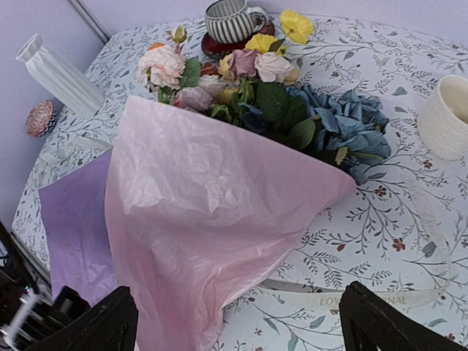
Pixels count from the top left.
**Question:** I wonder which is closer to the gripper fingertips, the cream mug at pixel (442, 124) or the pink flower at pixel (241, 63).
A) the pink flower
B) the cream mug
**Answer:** A)

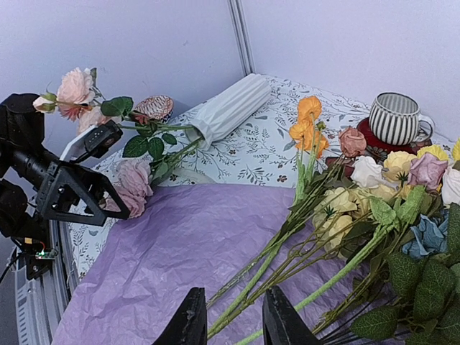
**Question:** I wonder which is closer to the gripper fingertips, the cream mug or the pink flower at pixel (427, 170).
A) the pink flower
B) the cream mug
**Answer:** A)

